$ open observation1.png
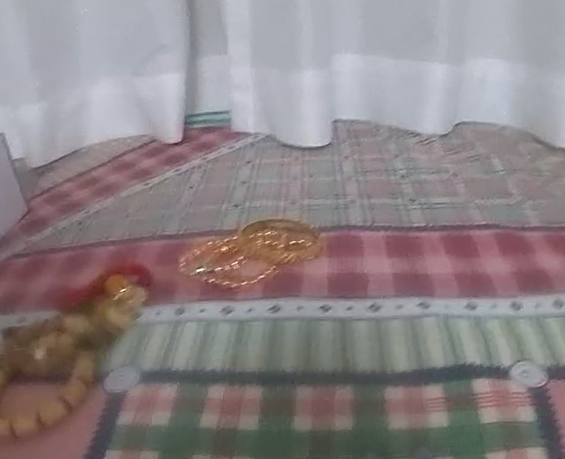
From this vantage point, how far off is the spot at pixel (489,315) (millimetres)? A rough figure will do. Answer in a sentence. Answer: From where the picture was taken, the spot at pixel (489,315) is about 316 millimeters away.
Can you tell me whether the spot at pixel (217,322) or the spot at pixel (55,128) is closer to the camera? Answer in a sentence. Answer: When the spot at pixel (217,322) and the spot at pixel (55,128) are compared by distance to the camera, the closer is the spot at pixel (217,322).
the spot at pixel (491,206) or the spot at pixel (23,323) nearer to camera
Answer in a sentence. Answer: Measured from the camera, the closer of the spot at pixel (491,206) and the spot at pixel (23,323) is the spot at pixel (23,323).
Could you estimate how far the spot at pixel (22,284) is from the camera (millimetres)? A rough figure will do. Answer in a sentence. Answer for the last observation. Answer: The spot at pixel (22,284) appears at a camera distance of 405 millimeters.
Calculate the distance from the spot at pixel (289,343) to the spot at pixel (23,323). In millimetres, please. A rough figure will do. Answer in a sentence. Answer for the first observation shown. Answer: The spot at pixel (289,343) and the spot at pixel (23,323) sit about 210 millimeters from each other.
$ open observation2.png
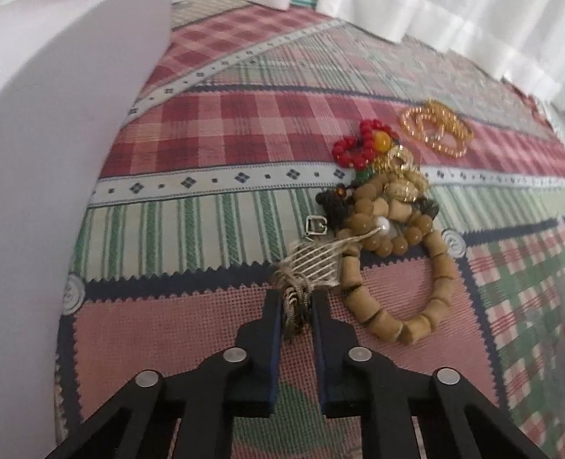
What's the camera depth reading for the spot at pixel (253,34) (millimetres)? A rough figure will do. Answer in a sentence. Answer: The spot at pixel (253,34) has a depth from the camera of 287 millimeters.
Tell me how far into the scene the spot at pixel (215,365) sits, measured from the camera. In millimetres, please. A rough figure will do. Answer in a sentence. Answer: Looking through the camera, the spot at pixel (215,365) is about 74 millimeters away.
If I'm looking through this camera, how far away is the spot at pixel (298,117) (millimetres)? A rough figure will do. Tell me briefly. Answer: The depth of the spot at pixel (298,117) is 216 millimeters.
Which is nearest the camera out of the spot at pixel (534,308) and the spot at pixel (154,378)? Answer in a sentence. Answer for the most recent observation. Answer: In the depth comparison of the spot at pixel (534,308) and the spot at pixel (154,378), the closer one is the spot at pixel (154,378).
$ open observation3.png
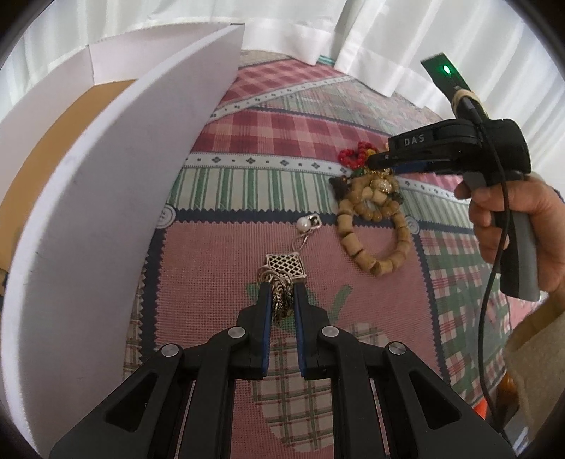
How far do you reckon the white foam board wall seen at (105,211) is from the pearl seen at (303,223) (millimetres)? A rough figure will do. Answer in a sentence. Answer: The 3D distance between the white foam board wall seen at (105,211) and the pearl seen at (303,223) comes to 140 millimeters.
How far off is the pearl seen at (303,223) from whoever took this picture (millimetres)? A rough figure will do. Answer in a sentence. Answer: The distance from the camera to the pearl seen at (303,223) is 176 millimeters.
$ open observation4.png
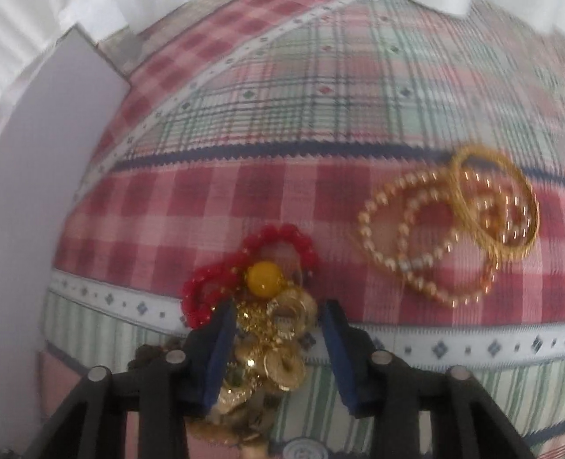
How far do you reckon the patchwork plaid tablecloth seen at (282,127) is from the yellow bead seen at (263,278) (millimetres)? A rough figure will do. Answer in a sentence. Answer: The real-world distance between the patchwork plaid tablecloth seen at (282,127) and the yellow bead seen at (263,278) is approximately 93 millimeters.
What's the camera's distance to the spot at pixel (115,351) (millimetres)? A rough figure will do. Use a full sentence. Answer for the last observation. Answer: The distance from the camera to the spot at pixel (115,351) comes out to 141 millimeters.
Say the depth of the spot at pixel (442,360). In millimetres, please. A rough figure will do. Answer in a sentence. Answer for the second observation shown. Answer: The distance from the camera to the spot at pixel (442,360) is 137 millimeters.
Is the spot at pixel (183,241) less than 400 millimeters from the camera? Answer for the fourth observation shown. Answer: Yep
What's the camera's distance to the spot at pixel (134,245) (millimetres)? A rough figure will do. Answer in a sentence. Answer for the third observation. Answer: The spot at pixel (134,245) has a depth from the camera of 119 millimeters.
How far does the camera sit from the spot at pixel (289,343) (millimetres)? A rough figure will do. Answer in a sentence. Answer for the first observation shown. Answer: In camera coordinates, the spot at pixel (289,343) has a depth of 308 millimeters.
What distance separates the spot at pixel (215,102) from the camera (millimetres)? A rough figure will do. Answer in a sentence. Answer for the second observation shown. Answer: The spot at pixel (215,102) has a depth from the camera of 208 millimeters.
